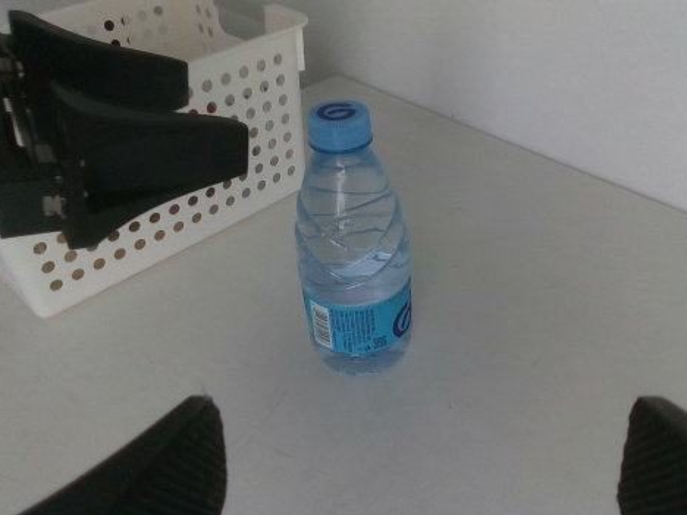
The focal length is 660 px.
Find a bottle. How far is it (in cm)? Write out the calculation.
Position in the image: (354, 250)
Edges: (295, 241), (408, 231)
Apparent span = √((408 − 295)² + (241 − 231)²) = 113 px
True span ≈ 6.1 cm
Distance from the camera = focal length × true span / apparent span = 660 × 6.1 / 113 = 35.6 cm
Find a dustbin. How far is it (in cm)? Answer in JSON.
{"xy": [247, 91], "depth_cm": 48.7}
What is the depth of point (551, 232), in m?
0.518
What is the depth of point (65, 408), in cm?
39.0
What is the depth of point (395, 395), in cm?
39.1
